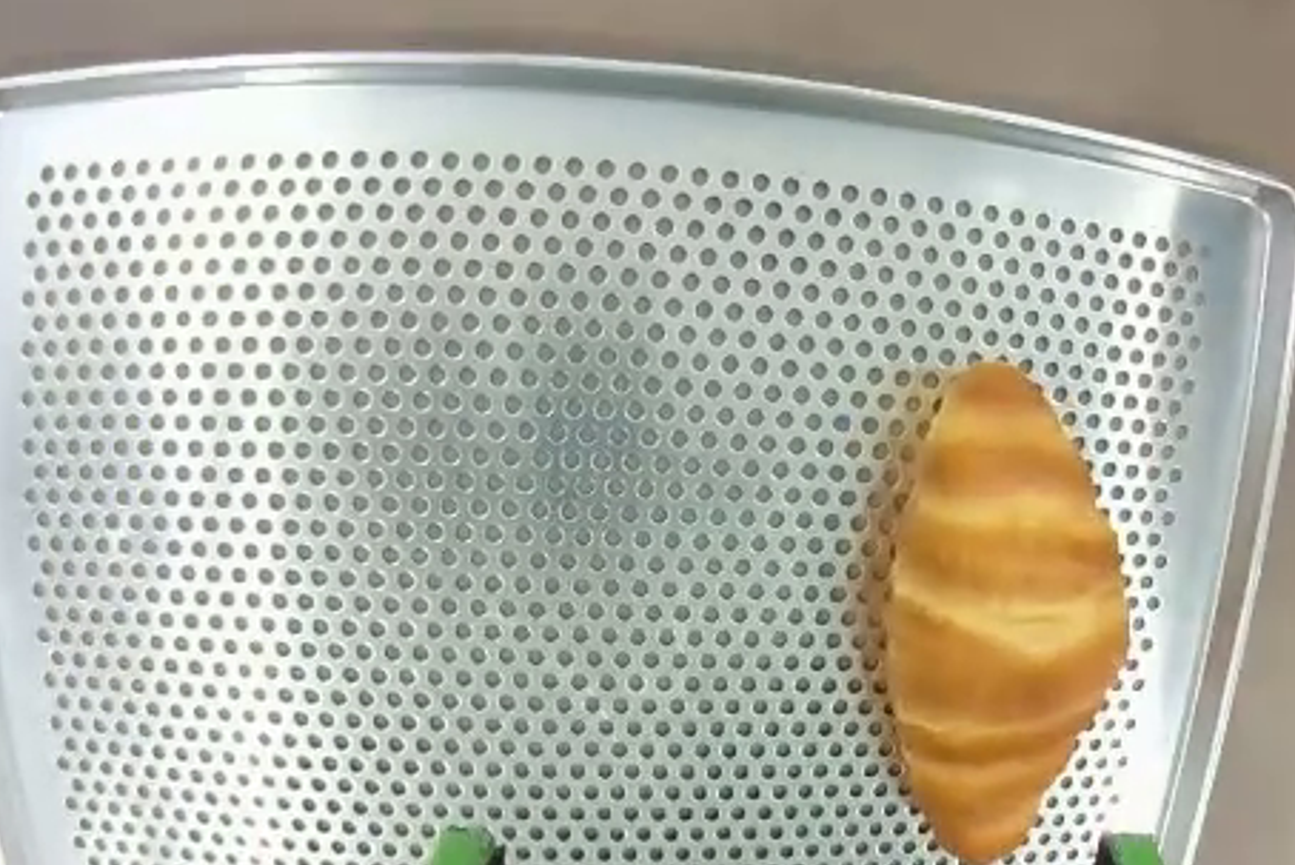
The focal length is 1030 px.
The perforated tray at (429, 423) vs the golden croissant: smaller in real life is the golden croissant.
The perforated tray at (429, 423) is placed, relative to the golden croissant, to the left in this shot.
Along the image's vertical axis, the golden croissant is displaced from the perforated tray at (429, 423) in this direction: down.
